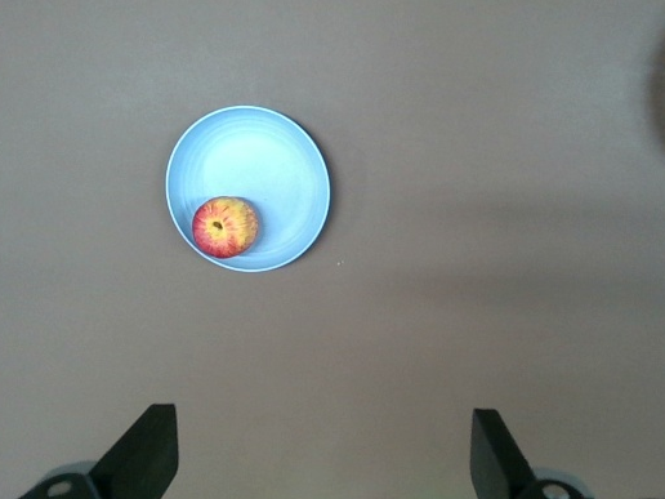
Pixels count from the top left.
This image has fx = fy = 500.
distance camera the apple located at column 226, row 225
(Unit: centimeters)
58.1

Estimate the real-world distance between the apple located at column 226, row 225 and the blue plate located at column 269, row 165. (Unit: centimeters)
9.4

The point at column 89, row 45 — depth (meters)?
0.607

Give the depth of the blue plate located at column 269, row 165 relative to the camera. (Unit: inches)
24.2

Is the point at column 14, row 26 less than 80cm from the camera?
Yep.

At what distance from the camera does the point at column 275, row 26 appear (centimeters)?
58.4

